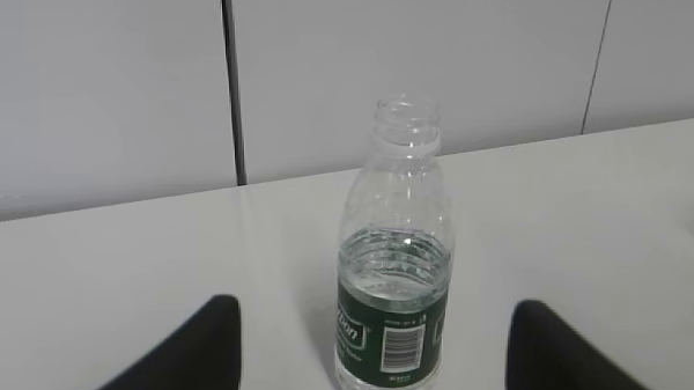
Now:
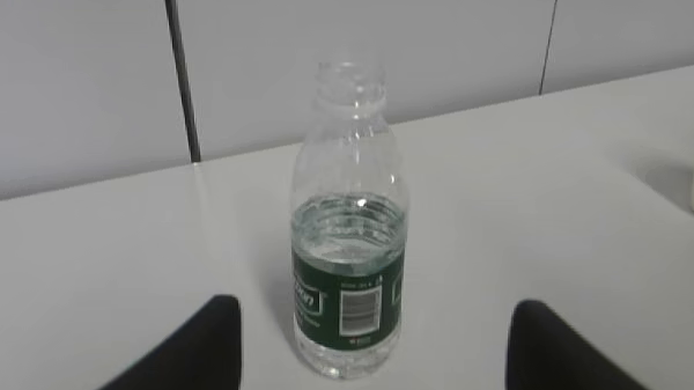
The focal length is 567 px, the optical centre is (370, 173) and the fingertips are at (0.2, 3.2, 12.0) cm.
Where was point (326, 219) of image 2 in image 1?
[372, 253]
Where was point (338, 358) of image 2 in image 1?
out of view
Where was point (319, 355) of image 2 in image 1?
[356, 389]
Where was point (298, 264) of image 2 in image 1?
[344, 296]
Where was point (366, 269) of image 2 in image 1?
[410, 306]
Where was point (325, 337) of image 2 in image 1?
[366, 372]
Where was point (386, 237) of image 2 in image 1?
[429, 275]
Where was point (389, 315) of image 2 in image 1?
[429, 355]
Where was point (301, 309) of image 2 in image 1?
[343, 342]
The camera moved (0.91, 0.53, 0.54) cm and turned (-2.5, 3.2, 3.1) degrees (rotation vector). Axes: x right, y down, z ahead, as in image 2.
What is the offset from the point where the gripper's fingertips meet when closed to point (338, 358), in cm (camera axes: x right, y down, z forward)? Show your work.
Match in image 1: out of view, so can't triangulate
Depth by eye ≈ 29.6 cm
Right of the camera = (x - centre x) · depth / focal length = (338 - 370) · 29.6 / 567 = -1.7 cm
Down from the camera = (y - centre y) · depth / focal length = (358 - 173) · 29.6 / 567 = 9.7 cm
Offset = (right, down, depth) - fingertips = (-1.7, 9.7, 29.6) - (0.2, 3.2, 12.0) = (-1.9, 6.5, 17.6) cm
If I closed now, would that point be between the fingertips? no
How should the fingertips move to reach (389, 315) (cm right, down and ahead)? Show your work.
Match in image 1: (429, 355)
Lens distortion: small
Without the rotation = (429, 355) rotated by (2.5, -3.2, -3.1) degrees = (406, 325)
Shift in x = 406 - 389 = 17 px
Pixels from centre = 406 - 370 = 36 px
Depth = (focal length · move right - pixels from centre · move ahead) / shift = (567 · 0.91 - 36 · 0.54) / 17 = (515.97 - 19.44) / 17 = 496.53 / 17 = 29.2 cm
Right of the camera = (x - centre x) · depth / focal length = (389 - 370) · 29.2 / 567 = 1.0 cm
Down from the camera = (y - centre y) · depth / focal length = (315 - 173) · 29.2 / 567 = 7.3 cm
Offset = (right, down, depth) - fingertips = (1.0, 7.3, 29.2) - (0.2, 3.2, 12.0) = (0.8, 4.1, 17.2) cm
If I closed now, would that point be between the fingertips? no
